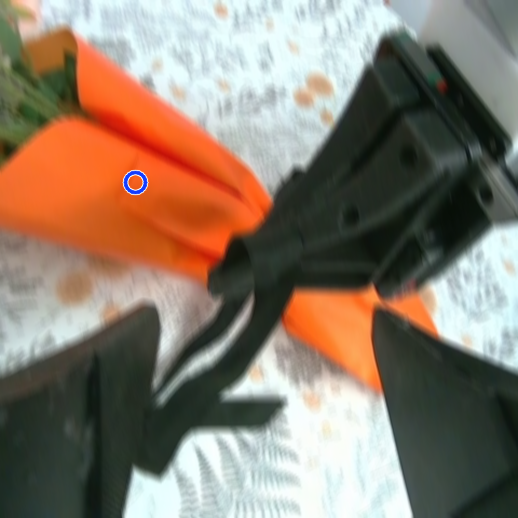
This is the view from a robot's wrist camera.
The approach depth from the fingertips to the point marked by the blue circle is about 14.7 cm.
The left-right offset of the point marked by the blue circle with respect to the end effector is 9.0 cm left.
